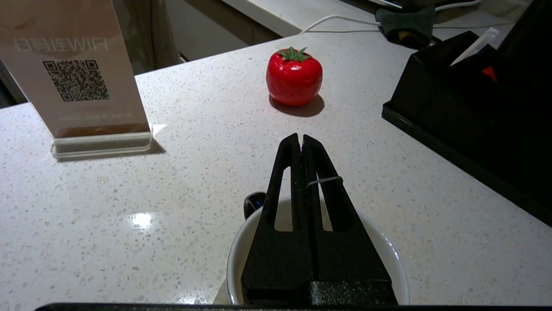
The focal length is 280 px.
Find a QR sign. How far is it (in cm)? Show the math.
Position in the image: (78, 73)
Endpoints: (22, 91), (129, 58)
Size in pixels = √((129 − 22)² + (91 − 58)²) = 112 px
Physical size ≈ 10.5 cm
Depth = focal length × physical size / size in pixels = 280 × 10.5 / 112 = 26.2 cm
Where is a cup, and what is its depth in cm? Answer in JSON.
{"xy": [235, 255], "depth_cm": 14.2}
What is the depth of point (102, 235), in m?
0.243
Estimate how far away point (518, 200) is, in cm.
30.2
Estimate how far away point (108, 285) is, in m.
0.216
